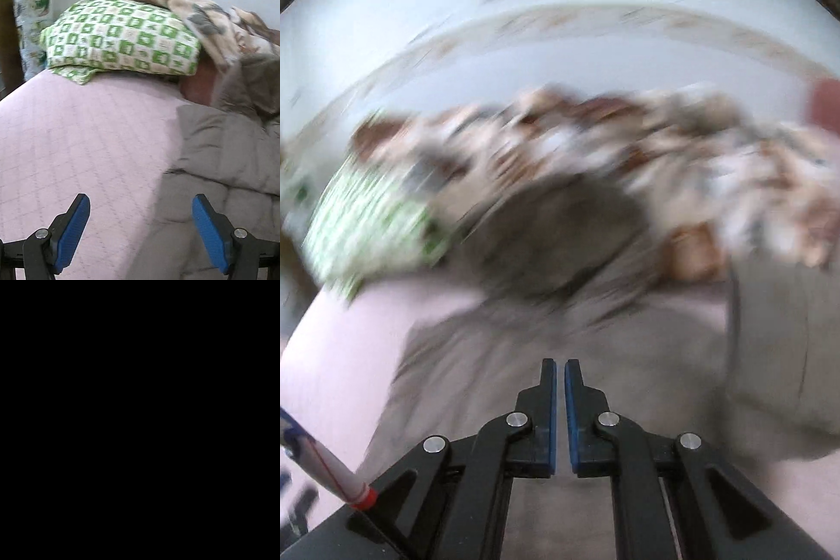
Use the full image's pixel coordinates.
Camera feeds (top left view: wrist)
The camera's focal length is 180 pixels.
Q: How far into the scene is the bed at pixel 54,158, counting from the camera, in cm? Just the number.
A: 30.4
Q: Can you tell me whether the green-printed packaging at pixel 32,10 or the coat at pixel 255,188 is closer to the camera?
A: coat
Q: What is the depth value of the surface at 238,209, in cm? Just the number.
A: 22.0
